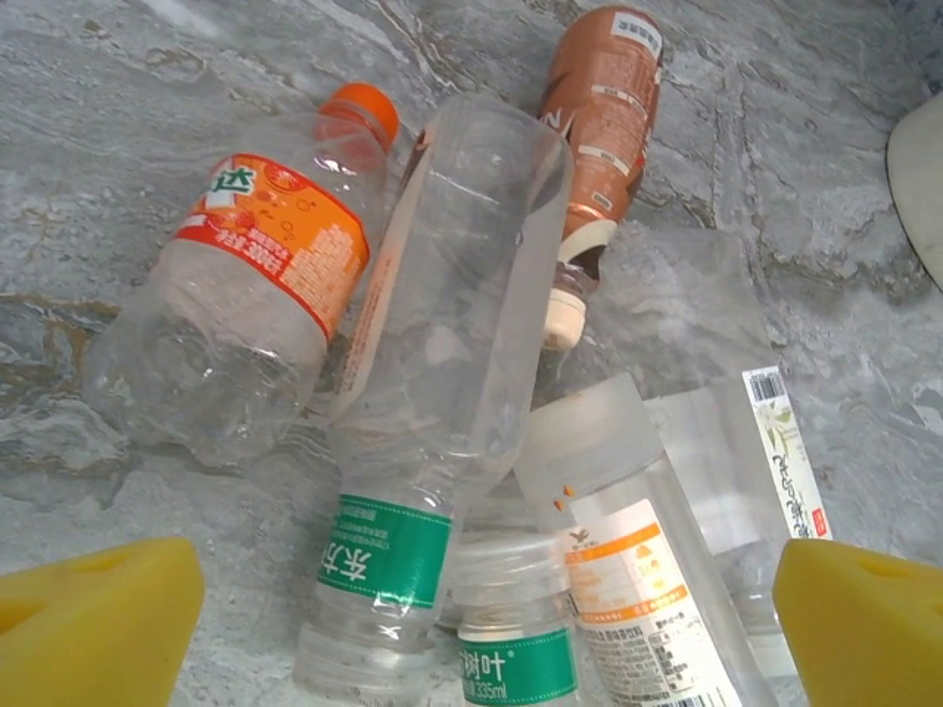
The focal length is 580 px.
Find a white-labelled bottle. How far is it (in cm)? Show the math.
Position in the image: (659, 622)
Opposite edges: (574, 593), (702, 536)
Size in pixels = √((702 − 574)² + (593 − 536)²) = 140 px
Real size ≈ 5.1 cm
Depth = focal length × real size / size in pixels = 580 × 5.1 / 140 = 21.1 cm
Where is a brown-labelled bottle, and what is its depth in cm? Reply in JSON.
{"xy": [600, 96], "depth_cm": 25.4}
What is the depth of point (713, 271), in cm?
34.1
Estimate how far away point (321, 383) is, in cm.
22.2
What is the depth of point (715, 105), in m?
0.394
